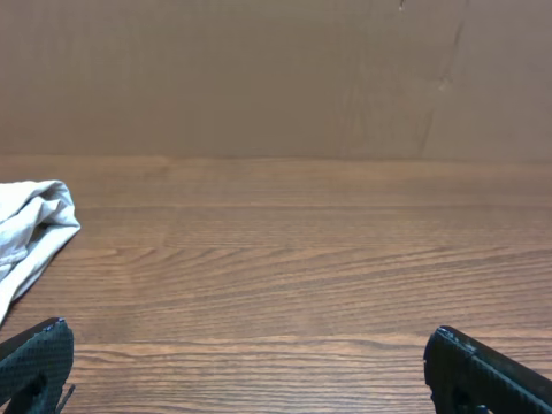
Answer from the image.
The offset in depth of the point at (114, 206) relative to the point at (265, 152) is -16.2 centimetres.
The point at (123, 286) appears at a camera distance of 33.2 centimetres.
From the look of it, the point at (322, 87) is 56.7 centimetres from the camera.
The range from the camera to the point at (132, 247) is 38.3 centimetres.
